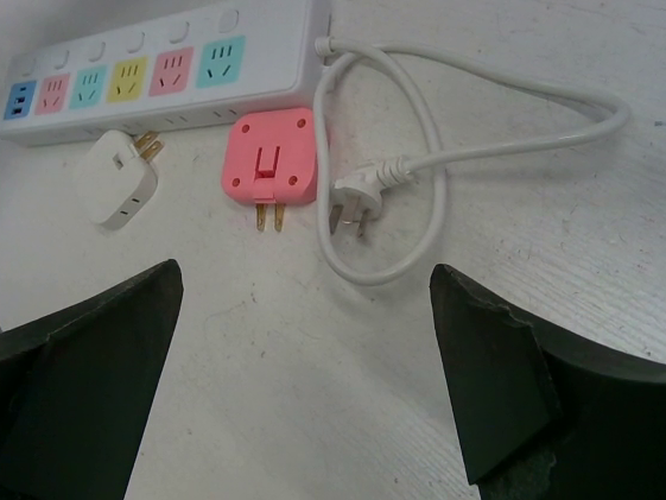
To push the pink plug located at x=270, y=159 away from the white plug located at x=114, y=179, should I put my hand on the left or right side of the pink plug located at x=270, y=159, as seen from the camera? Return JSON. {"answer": "left"}
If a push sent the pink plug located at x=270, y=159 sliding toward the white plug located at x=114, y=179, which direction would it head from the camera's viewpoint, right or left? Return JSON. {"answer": "left"}
